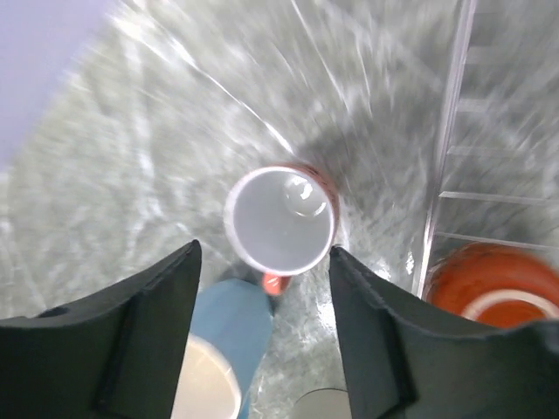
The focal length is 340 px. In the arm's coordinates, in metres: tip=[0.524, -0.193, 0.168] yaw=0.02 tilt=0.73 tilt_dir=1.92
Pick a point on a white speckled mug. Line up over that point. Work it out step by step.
White speckled mug: pixel (274, 246)
Going straight down, the gripper lands at: (321, 199)
Offset right in the picture ≈ -0.018 m
Offset up in the picture ≈ -0.021 m
Picture right, in the arm's axes = (cos(yaw), sin(yaw)) = (cos(0.02), sin(0.02)) = (1.000, 0.020)
Picture up, in the arm's axes = (-sin(yaw), cos(yaw)) = (-0.020, 1.000)
Move = offset right * picture right + offset up * picture up = -0.018 * (1.000, 0.020) + (-0.021) * (-0.020, 1.000) = (-0.018, -0.021) m
Goal = tip + move = (0.524, -0.193) + (-0.018, -0.021) = (0.506, -0.214) m
Distance to move = sqrt((-0.018)^2 + (-0.021)^2) = 0.028 m
Already lined up (within 0.02 m)? 0.028 >= 0.02, so no
